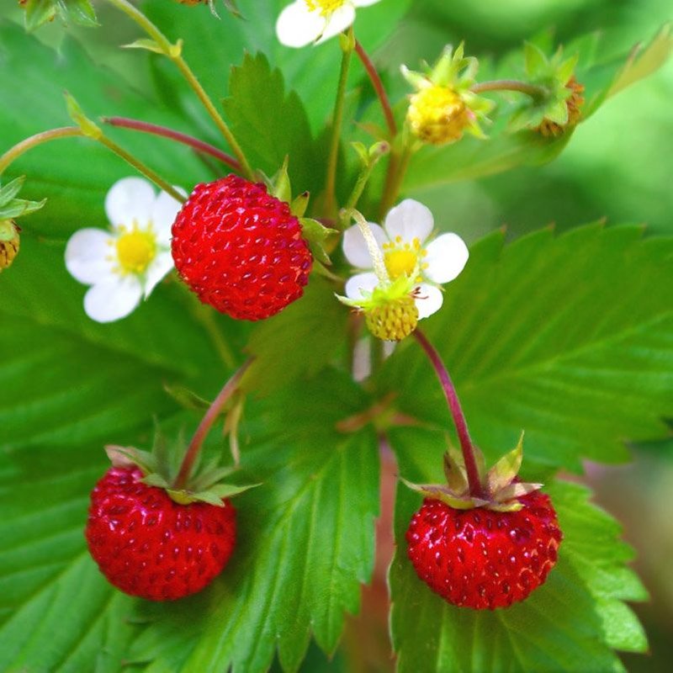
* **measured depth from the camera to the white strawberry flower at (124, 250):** 5.9 inches
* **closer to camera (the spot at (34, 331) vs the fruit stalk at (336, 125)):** The fruit stalk at (336, 125)
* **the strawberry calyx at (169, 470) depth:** 5.4 inches
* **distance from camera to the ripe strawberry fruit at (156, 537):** 5.2 inches
